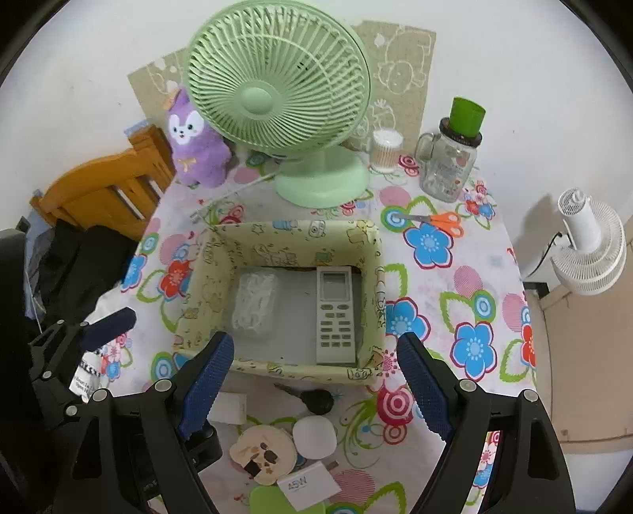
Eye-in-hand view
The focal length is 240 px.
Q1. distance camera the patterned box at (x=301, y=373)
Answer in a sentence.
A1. From the lens, the patterned box at (x=301, y=373) is about 18.4 cm away.

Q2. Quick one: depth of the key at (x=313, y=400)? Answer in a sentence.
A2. From where the picture was taken, the key at (x=313, y=400) is about 25.5 cm away.

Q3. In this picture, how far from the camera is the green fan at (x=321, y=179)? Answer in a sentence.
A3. The z-distance from the camera to the green fan at (x=321, y=179) is 39.7 cm.

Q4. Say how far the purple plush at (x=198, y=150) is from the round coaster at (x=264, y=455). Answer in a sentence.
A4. As the crow flies, the purple plush at (x=198, y=150) to the round coaster at (x=264, y=455) is 49.2 cm.

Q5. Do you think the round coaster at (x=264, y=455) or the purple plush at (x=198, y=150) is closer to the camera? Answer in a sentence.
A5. Checking the round coaster at (x=264, y=455) against the purple plush at (x=198, y=150), the one with less depth is the round coaster.

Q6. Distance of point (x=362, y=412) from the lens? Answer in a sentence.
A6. From the viewpoint of this photo, point (x=362, y=412) is 24.7 cm away.

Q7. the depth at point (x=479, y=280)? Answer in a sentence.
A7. The estimated depth of point (x=479, y=280) from the camera is 31.0 cm.

